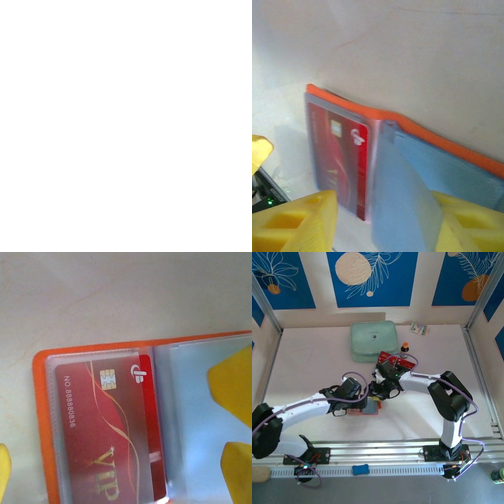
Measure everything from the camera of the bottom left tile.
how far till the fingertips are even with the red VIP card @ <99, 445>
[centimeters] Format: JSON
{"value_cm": 2.5}

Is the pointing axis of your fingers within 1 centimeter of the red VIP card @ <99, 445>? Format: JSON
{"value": false}

